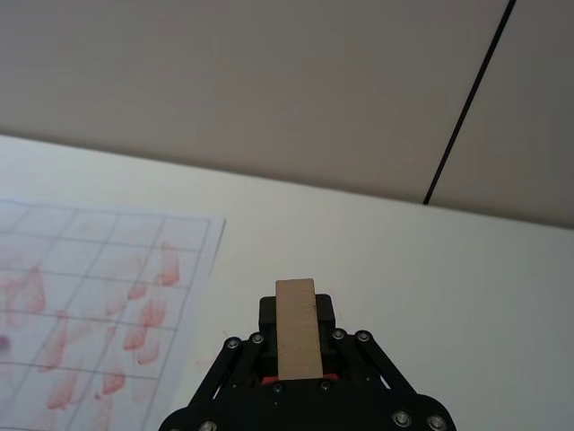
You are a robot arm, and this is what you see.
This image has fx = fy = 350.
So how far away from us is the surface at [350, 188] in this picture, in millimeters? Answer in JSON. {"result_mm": 362}
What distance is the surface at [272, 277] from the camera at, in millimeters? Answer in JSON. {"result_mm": 279}
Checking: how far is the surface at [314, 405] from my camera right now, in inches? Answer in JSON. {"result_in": 4.1}
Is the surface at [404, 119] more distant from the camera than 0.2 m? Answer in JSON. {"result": true}
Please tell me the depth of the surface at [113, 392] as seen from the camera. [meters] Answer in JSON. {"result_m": 0.212}
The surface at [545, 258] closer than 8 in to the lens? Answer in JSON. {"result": false}
